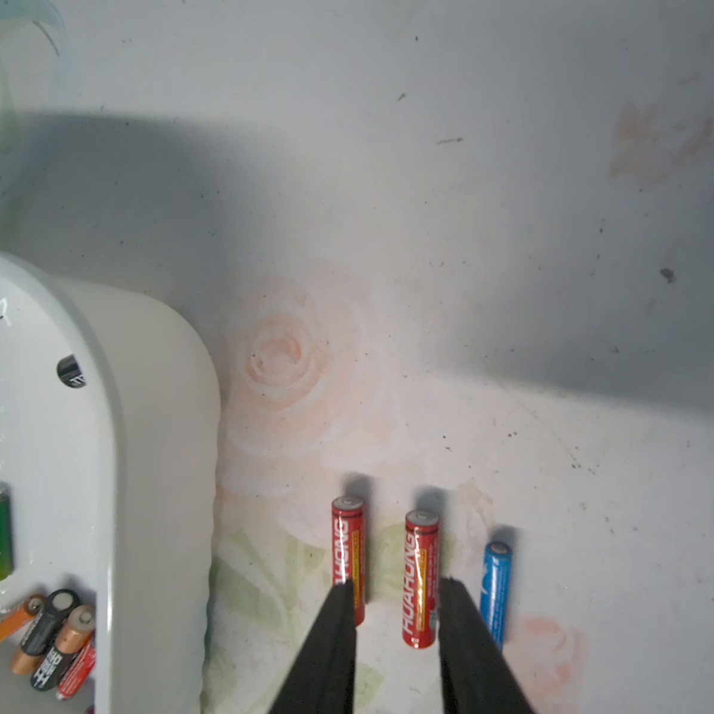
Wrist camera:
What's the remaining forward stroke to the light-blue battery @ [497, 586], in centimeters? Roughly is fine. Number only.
4

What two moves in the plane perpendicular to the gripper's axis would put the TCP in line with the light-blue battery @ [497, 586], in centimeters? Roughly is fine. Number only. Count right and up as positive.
+4, -5

